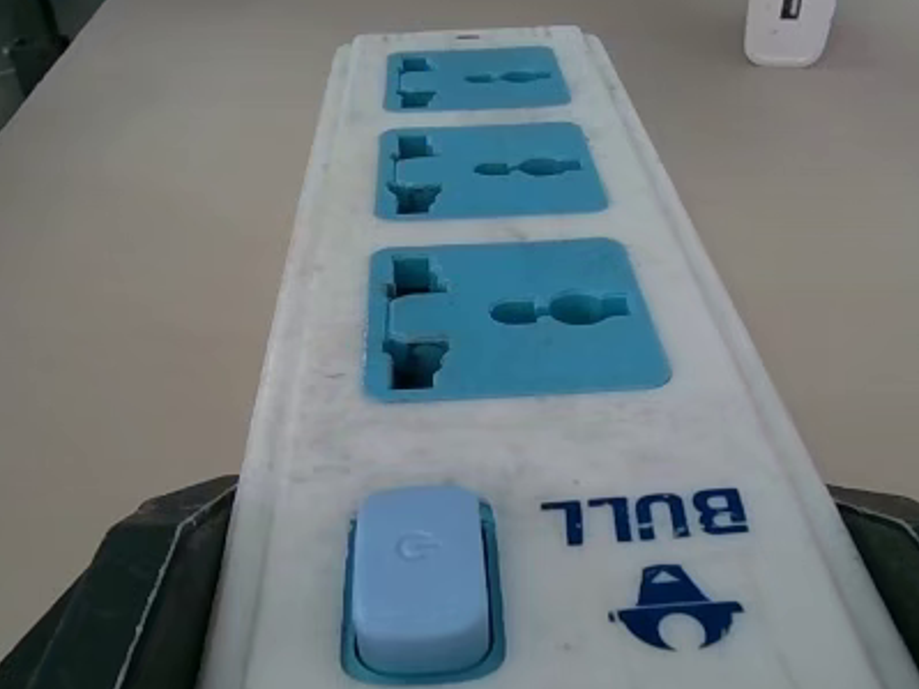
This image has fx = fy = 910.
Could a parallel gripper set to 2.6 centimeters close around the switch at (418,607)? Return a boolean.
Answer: true
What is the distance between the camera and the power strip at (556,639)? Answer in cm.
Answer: That's 7.2 centimeters.
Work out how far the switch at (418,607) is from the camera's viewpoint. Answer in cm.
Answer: Looks like 7.0 centimeters.
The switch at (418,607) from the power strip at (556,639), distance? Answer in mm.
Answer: About 11 millimeters apart.
